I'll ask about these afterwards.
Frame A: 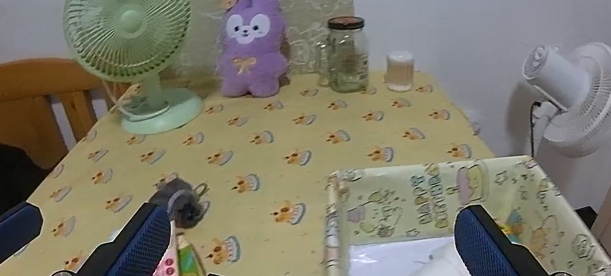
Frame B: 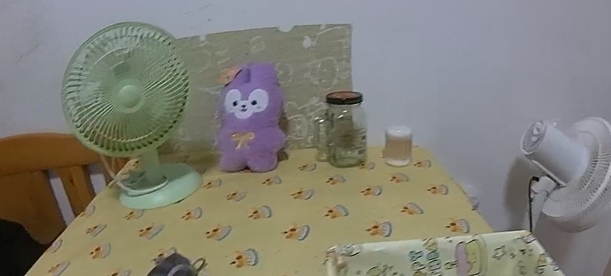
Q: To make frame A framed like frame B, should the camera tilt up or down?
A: up
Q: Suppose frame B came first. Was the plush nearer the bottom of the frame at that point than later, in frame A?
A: yes
